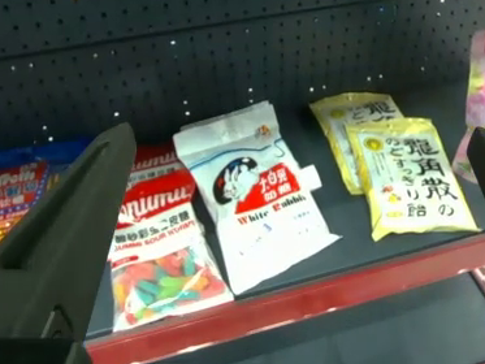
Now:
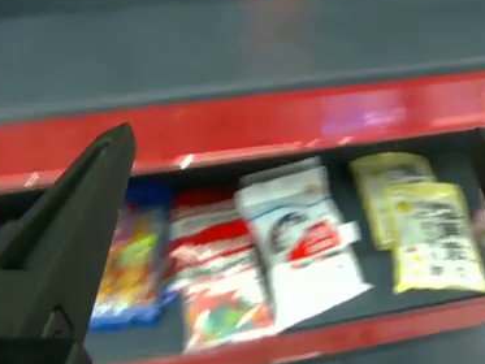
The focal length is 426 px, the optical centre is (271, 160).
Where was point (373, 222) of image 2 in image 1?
[341, 165]
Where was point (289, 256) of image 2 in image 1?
[238, 208]
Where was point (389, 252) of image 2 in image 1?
[363, 196]
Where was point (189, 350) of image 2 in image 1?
[118, 330]
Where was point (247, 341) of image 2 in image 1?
[192, 314]
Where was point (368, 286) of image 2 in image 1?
[336, 237]
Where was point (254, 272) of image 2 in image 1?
[194, 230]
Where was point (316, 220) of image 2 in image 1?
[270, 164]
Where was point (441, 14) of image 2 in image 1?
out of view
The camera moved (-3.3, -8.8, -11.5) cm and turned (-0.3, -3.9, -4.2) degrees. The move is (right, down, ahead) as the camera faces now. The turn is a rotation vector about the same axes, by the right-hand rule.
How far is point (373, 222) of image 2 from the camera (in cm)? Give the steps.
Same point in image 1: (341, 165)
Lens distortion: small
Corrected for the turn = (341, 165) rotated by (0.3, 3.9, 4.2) degrees = (371, 169)
Parallax in y = 169 - 222 = -53 px
Pixels from centre = 169 - 160 = 9 px
Depth = (focal length * move down - pixels from centre * move ahead) / parallax = (426 * (-8.8) - 9 * (-11.5)) / (-53) = (-3748.8 - (-103.5)) / (-53) = -3645.3 / (-53) = 68.8 cm
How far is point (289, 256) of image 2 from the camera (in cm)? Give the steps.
Same point in image 1: (238, 208)
Lens distortion: small
Corrected for the turn = (238, 208) rotated by (0.3, 3.9, 4.2) degrees = (264, 204)
Parallax in y = 204 - 256 = -52 px
Pixels from centre = 204 - 160 = 44 px
Depth = (focal length * move down - pixels from centre * move ahead) / parallax = (426 * (-8.8) - 44 * (-11.5)) / (-52) = (-3748.8 - (-506)) / (-52) = -3242.8 / (-52) = 62.4 cm
